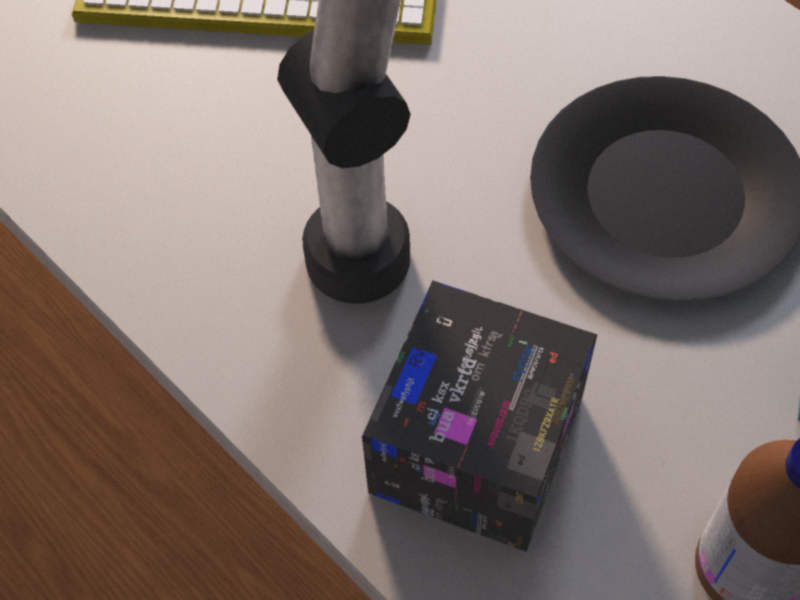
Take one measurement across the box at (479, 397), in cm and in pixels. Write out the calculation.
Physical span ~ 14.6 cm
Endpoints: (436, 517), (512, 306)
Span in pixels = sqrt((512 - 436)**2 + (517 - 306)**2) = 224 px
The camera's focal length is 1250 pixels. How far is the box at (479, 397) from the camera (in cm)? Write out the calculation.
Distance = focal length * physical span / span in pixels = 1250 * 14.6 / 224 = 81.5 cm
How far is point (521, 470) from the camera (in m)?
0.74
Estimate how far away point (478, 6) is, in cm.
105.2
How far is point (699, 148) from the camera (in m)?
0.97
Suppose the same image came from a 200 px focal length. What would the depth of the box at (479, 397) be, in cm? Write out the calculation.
Distance = focal length * physical span / span in pixels = 200 * 14.6 / 224 = 13.0 cm
